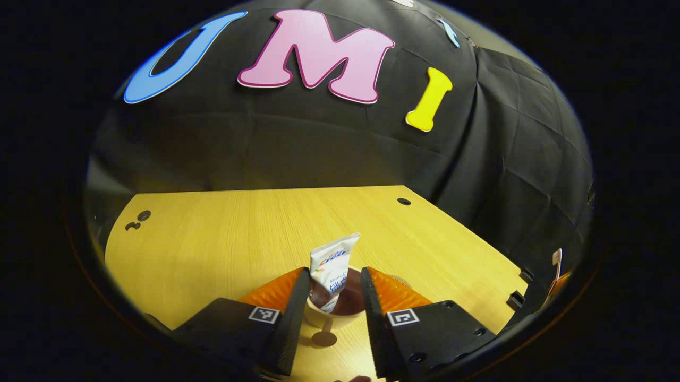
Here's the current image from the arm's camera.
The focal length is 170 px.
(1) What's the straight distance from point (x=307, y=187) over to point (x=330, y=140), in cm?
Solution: ~17.6 centimetres
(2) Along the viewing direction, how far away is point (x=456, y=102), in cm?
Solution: That's 49.1 centimetres.
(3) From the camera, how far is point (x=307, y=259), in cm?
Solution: 28.1 centimetres from the camera.
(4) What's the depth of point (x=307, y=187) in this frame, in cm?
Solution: It's roughly 51.4 centimetres from the lens.
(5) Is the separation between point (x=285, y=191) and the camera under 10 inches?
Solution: no
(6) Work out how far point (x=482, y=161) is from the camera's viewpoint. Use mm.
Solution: Maybe 640 millimetres.
